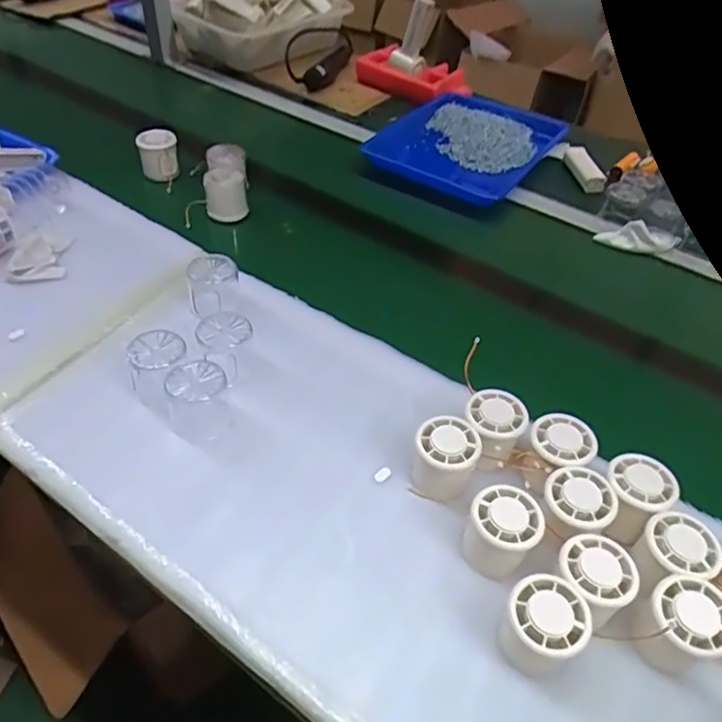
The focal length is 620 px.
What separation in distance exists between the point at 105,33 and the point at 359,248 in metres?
1.030

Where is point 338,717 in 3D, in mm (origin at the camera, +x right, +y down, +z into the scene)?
(-16, 247, 430)

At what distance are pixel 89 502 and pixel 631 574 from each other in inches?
17.42

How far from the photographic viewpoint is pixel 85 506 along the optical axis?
0.537 meters

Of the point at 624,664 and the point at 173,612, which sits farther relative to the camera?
the point at 173,612

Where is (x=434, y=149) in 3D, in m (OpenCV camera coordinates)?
(0.127, -0.368, 1.077)

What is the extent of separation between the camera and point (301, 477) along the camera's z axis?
0.582m

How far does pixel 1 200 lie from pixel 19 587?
1.912 feet

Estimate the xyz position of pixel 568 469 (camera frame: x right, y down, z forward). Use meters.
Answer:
(0.174, 0.091, 0.519)

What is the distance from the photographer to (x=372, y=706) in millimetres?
436

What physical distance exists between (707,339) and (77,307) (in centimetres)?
131.8

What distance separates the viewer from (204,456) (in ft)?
1.888

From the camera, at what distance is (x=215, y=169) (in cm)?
88.5

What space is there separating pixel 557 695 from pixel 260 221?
27.60 inches

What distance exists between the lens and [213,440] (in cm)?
58.0

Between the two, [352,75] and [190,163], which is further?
[352,75]

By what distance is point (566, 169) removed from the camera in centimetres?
108.0

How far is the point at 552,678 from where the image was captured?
45.6 centimetres

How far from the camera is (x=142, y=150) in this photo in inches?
37.10

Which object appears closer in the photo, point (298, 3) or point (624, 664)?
point (624, 664)

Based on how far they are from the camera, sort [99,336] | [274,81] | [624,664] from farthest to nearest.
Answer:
[274,81], [99,336], [624,664]

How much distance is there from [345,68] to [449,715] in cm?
125.3

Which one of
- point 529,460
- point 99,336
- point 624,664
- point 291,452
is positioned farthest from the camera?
point 99,336
